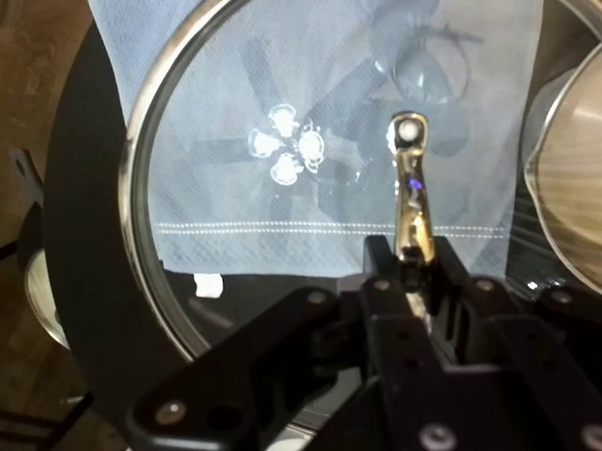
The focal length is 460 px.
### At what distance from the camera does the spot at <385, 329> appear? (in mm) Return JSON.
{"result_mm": 99}

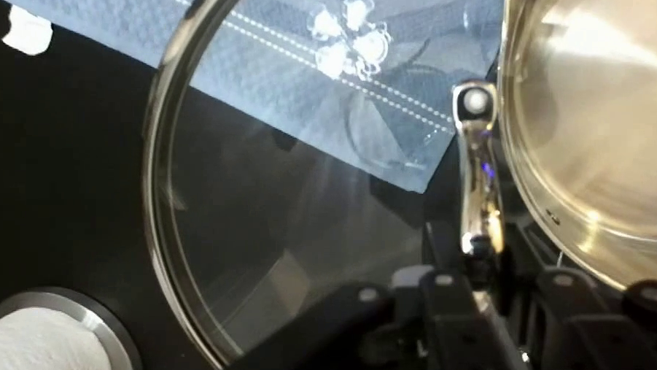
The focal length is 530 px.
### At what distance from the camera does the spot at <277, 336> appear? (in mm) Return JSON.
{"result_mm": 106}

